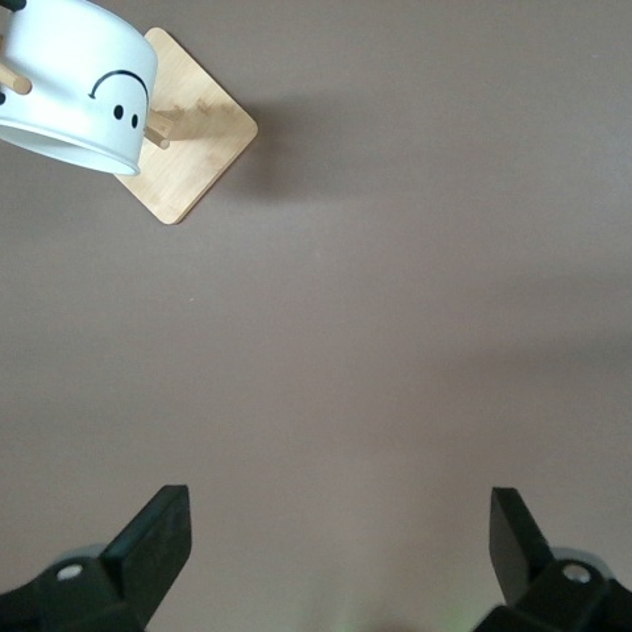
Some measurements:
Vertically, in the tool's frame, how far is it from the tool tip's line to the cup?
[A] down 195 millimetres
[B] up 195 millimetres
[B]
How far in front of the end effector tip, along its axis, is the cup?
[A] 233 millimetres
[B] 163 millimetres
[B]
How far do I need to slide sideways to line up with the cup?
[A] left 176 millimetres
[B] right 176 millimetres
[A]
